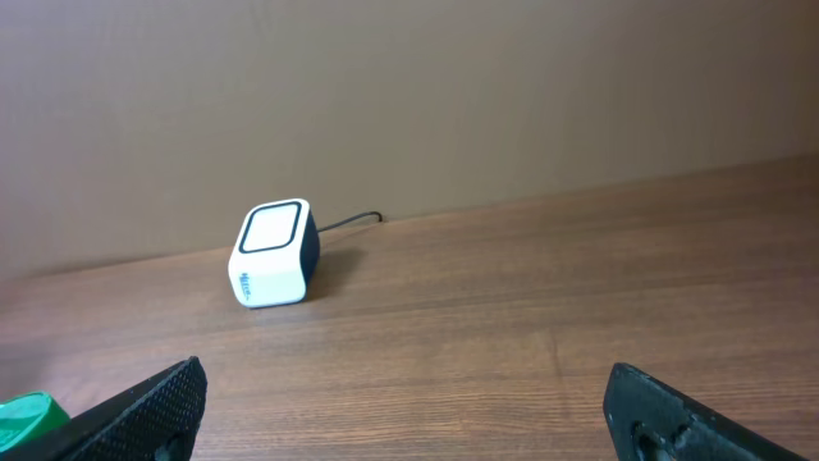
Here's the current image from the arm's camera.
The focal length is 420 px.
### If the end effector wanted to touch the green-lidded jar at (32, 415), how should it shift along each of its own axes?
Left 25.7 cm, down 16.3 cm and forward 13.1 cm.

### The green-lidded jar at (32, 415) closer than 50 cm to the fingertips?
Yes.

